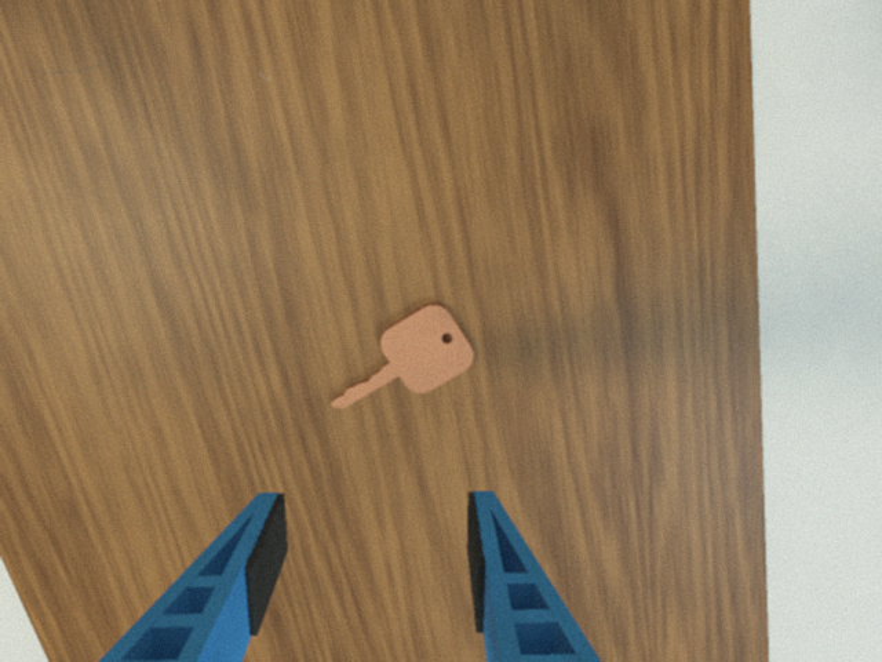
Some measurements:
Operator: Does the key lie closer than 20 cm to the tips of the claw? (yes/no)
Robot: Yes
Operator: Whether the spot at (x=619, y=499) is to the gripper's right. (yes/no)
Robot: Yes
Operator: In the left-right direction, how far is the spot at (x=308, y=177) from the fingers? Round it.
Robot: Left by 3 cm
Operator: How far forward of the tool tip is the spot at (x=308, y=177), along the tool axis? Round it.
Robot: About 9 cm
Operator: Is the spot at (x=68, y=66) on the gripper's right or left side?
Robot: Left
